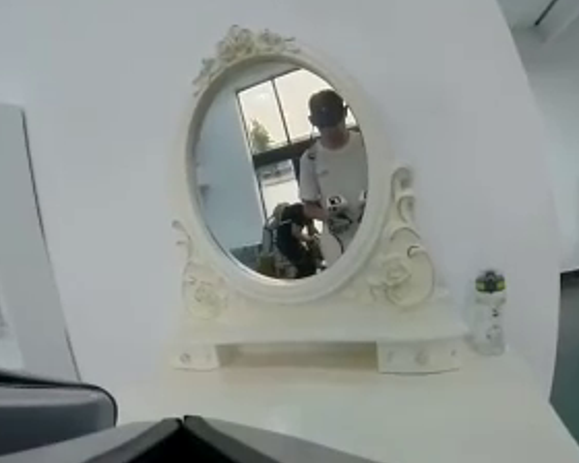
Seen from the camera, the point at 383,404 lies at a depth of 52.9 centimeters.
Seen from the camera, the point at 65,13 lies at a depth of 94.5 centimeters.
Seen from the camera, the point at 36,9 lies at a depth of 99.4 centimeters.
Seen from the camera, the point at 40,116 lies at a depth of 102.7 centimeters.
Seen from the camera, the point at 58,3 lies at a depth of 95.3 centimeters.
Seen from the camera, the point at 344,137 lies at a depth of 75.5 centimeters.
